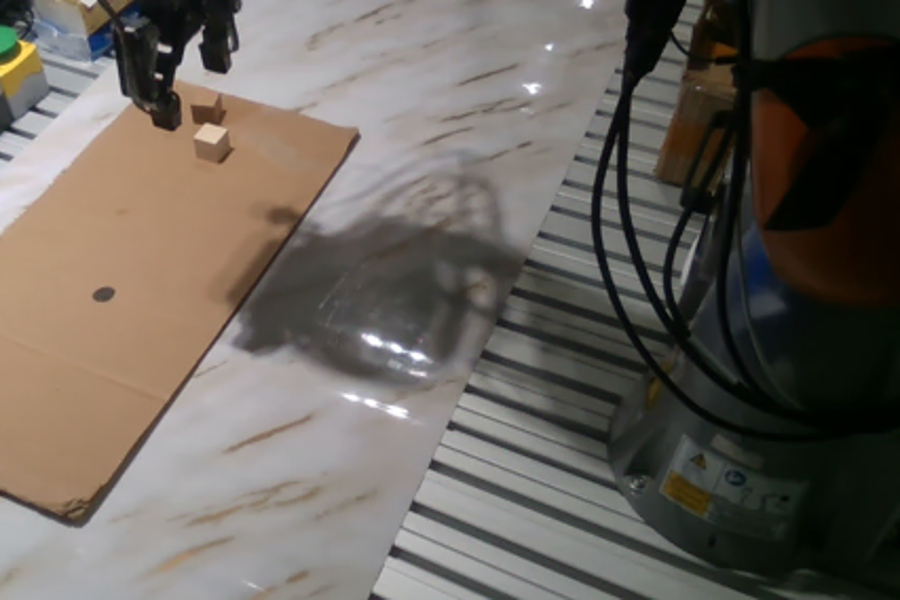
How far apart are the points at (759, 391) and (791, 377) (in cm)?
2.2
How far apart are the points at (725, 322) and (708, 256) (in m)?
0.06
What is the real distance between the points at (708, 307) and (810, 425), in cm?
10.4
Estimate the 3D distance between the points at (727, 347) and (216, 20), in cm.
47.7
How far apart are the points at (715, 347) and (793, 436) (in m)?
0.08
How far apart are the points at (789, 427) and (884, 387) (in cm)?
6.8
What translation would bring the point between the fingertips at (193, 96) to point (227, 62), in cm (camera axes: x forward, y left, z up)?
1.5, -2.8, 3.3
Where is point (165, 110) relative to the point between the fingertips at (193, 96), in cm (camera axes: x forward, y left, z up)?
-4.5, 1.7, -2.2
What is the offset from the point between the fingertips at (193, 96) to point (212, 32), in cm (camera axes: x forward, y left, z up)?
-0.2, -1.7, 5.5
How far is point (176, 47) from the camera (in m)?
0.77
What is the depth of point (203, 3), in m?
0.78
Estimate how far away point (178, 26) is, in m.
0.77
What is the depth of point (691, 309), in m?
0.71
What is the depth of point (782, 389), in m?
0.66
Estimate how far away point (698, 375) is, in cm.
69.7
